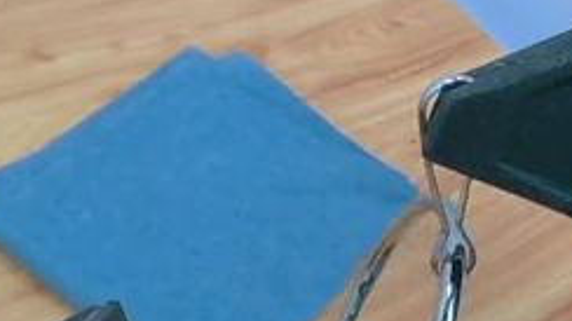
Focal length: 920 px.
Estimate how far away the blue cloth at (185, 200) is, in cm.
62.5
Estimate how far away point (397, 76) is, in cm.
77.9
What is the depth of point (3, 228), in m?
0.53
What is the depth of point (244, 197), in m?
0.61
